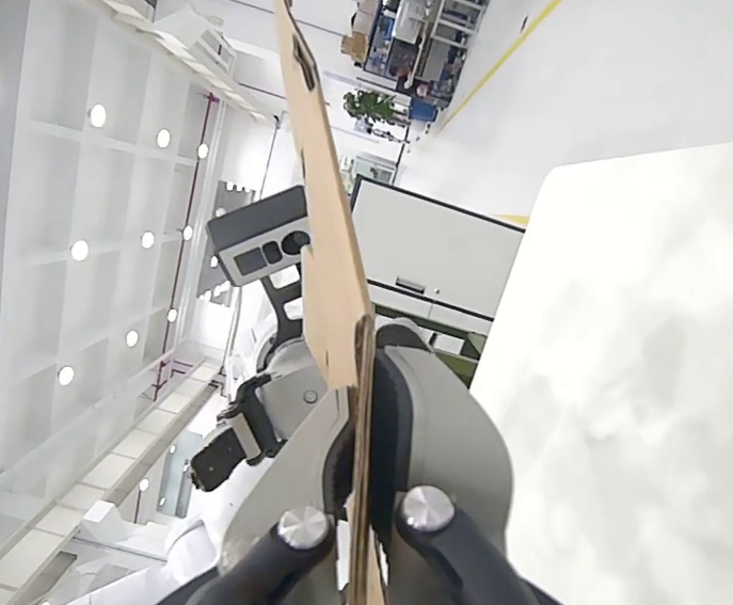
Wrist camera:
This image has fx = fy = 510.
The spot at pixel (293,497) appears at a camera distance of 0.09 meters.
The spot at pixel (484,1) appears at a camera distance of 5.01 meters.
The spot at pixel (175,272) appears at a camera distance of 7.10 meters.
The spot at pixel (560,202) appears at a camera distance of 0.55 meters.
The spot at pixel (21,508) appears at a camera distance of 5.12 meters.
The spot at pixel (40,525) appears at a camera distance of 5.19 meters.
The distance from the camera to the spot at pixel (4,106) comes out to 4.64 meters.
